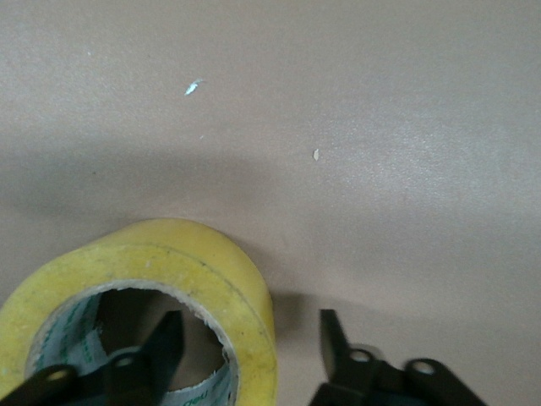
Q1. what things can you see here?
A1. there's a roll of yellow tape, two black gripper fingers and a couple of tiny pale scraps on a plain greyish-beige surface.

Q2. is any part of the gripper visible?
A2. yes, its black fingers show at the bottom edge.

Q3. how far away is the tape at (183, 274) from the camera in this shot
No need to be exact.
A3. Approx. 112 millimetres

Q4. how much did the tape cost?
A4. can't tell from the photo

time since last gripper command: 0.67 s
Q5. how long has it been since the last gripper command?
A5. it's been 0.67 s since the last gripper command.

